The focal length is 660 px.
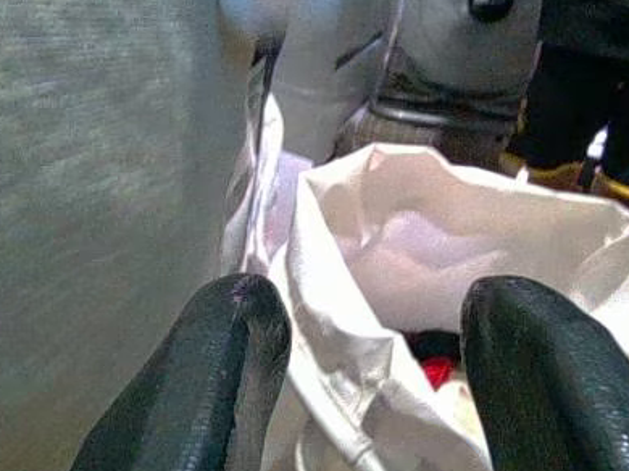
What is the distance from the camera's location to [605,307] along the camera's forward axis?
1.978ft

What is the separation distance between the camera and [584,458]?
6.2 cm

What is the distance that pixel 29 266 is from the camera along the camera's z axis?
137 millimetres

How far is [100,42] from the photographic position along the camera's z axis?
5.82 inches

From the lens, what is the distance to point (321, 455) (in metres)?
0.407

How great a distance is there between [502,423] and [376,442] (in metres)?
0.311

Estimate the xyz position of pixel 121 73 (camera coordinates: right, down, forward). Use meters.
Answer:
(-0.046, -0.039, 0.157)

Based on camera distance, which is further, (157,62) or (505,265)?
(505,265)

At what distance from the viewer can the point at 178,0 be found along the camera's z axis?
179mm

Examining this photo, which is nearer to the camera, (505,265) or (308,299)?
(308,299)

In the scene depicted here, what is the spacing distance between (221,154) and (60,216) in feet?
0.314

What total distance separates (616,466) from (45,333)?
125 millimetres

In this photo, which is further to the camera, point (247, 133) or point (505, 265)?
point (505, 265)

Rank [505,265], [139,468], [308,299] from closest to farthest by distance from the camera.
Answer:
[139,468] < [308,299] < [505,265]

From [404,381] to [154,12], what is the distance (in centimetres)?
26.3

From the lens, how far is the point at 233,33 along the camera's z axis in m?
0.217

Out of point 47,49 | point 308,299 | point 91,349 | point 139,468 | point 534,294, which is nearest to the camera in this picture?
point 139,468

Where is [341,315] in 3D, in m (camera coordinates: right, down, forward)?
(0.016, 0.051, 0.410)

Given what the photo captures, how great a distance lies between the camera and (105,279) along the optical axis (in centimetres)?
16.8

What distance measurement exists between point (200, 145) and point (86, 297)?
7.0cm

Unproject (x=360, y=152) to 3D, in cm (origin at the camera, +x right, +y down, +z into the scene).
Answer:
(4.2, -7.6, 60.7)

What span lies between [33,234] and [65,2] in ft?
0.159

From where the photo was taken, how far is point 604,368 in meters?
0.069
